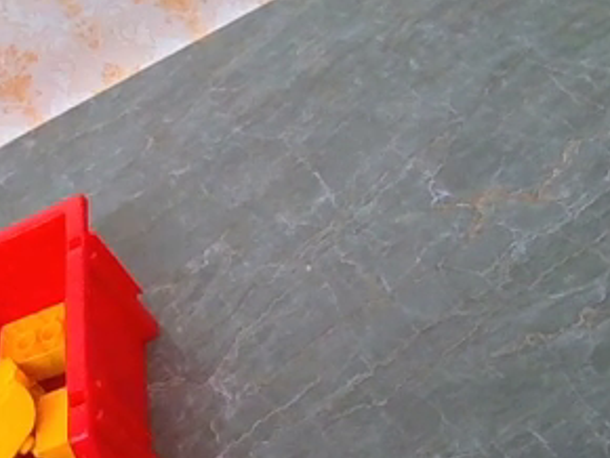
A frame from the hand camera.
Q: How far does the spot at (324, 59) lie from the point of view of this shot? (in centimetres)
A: 53.1
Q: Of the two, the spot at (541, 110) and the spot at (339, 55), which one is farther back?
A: spot at (339, 55)
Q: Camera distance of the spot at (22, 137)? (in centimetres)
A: 60.8
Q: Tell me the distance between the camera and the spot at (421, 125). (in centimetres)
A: 45.9
